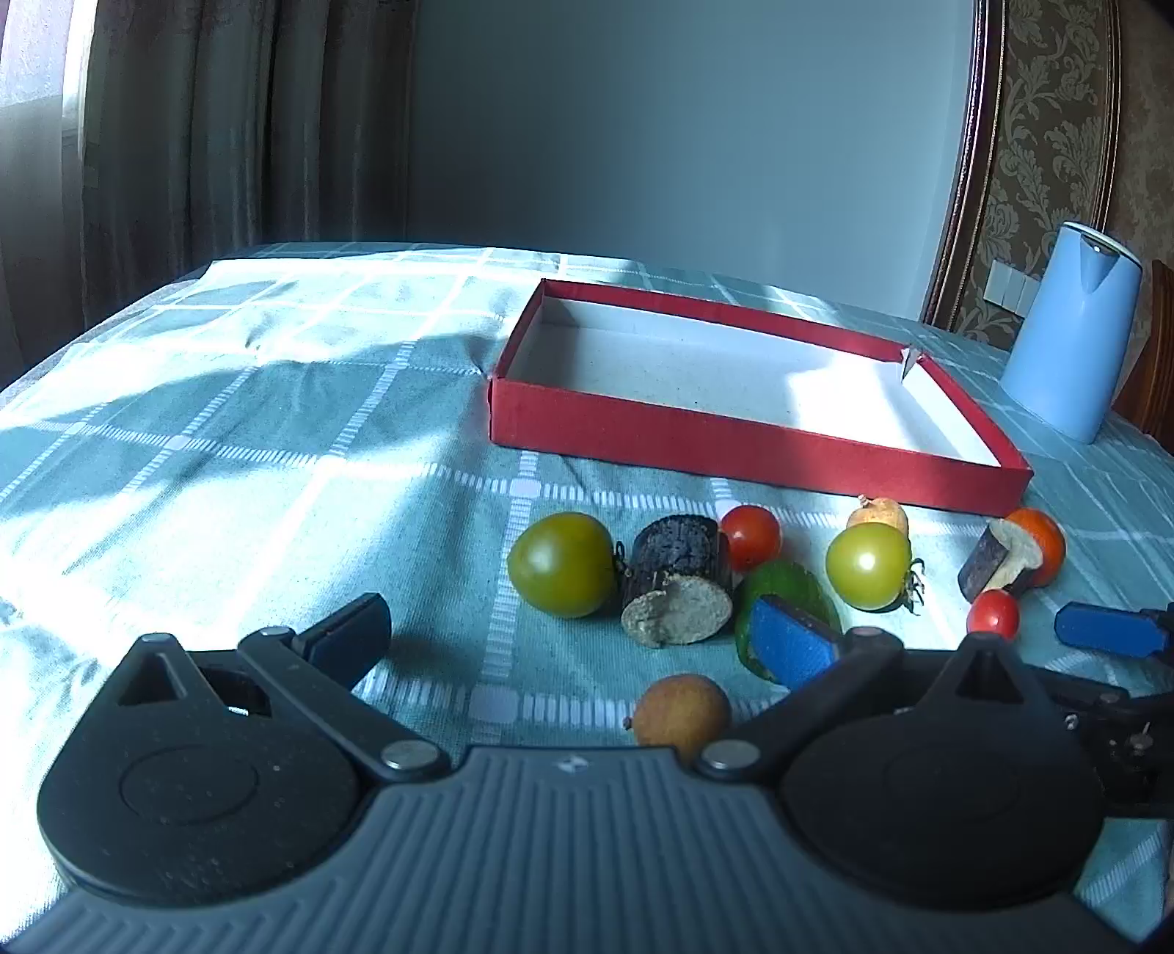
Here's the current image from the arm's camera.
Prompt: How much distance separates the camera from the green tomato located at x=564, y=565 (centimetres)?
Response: 16.2 centimetres

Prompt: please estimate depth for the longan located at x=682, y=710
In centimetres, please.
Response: 12.4 centimetres

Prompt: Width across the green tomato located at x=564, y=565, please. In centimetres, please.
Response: 3.4 centimetres

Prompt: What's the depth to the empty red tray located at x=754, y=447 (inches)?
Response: 9.5 inches

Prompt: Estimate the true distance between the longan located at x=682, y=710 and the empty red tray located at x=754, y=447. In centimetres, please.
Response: 14.7 centimetres

